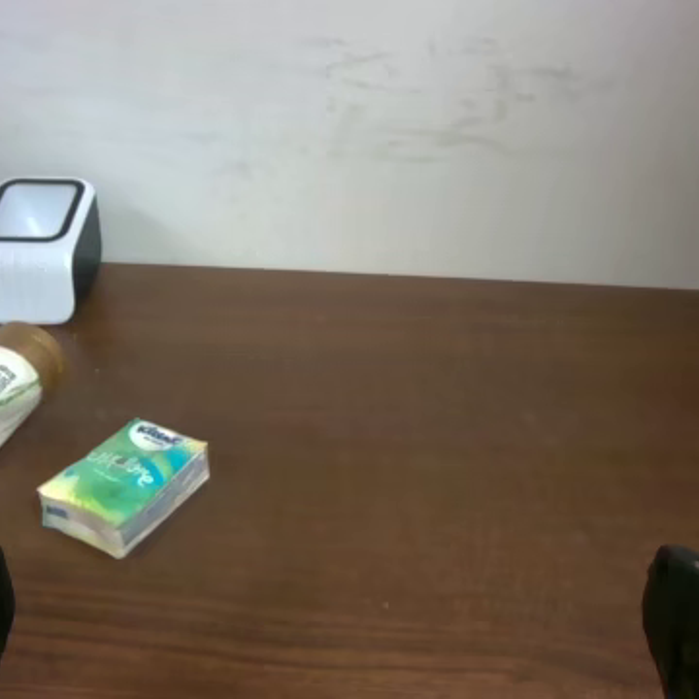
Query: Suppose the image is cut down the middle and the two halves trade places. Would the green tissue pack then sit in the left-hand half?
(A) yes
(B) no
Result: B
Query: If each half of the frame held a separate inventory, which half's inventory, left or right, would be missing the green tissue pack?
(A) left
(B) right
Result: B
